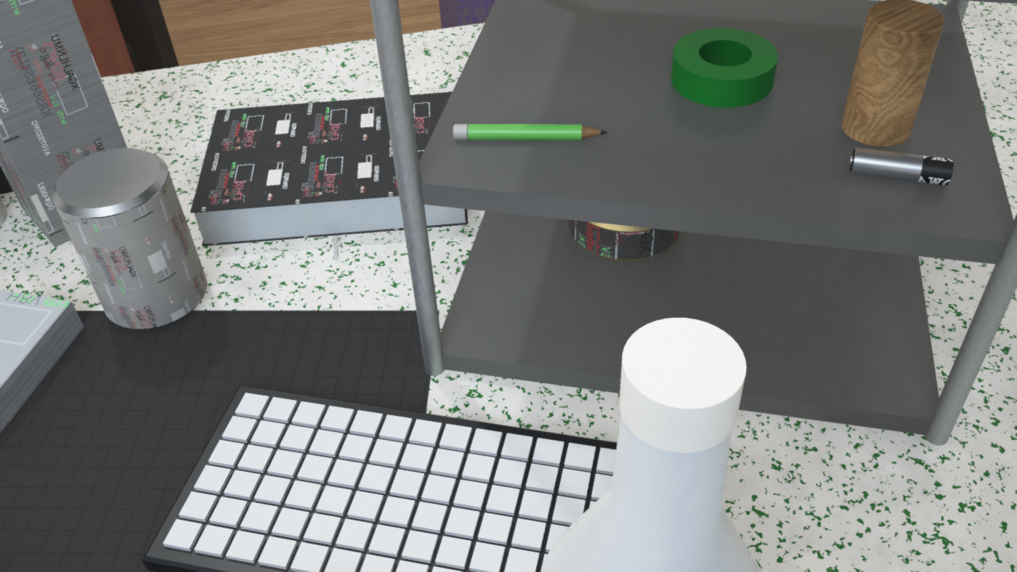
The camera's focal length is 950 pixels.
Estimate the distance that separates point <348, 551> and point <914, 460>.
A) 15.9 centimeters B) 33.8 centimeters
B
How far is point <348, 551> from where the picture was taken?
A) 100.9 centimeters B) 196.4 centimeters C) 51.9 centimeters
C
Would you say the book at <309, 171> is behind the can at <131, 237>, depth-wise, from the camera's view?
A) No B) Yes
B
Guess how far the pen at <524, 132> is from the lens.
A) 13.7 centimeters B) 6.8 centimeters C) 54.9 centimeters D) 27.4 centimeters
C
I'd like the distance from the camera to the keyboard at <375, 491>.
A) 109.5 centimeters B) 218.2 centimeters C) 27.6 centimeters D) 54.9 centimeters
D
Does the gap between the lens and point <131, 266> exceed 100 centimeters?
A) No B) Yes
A
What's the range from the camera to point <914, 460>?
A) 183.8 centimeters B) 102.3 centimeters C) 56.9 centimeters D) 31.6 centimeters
C
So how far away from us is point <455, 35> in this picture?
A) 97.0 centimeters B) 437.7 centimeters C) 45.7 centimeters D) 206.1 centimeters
A
